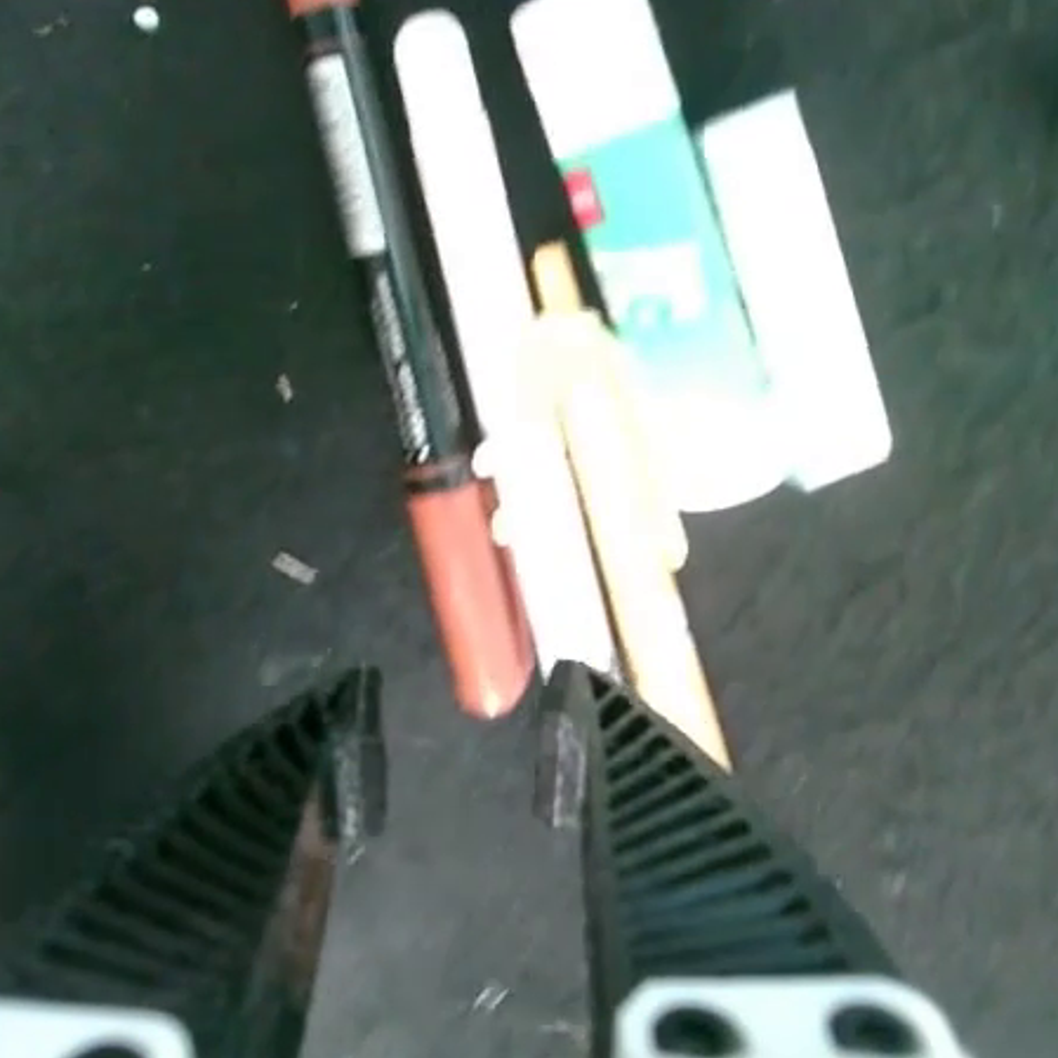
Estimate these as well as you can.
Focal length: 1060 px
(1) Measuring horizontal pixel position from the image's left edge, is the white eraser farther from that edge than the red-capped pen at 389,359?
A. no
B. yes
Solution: B
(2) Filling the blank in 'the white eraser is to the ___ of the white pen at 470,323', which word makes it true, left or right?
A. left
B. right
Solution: B
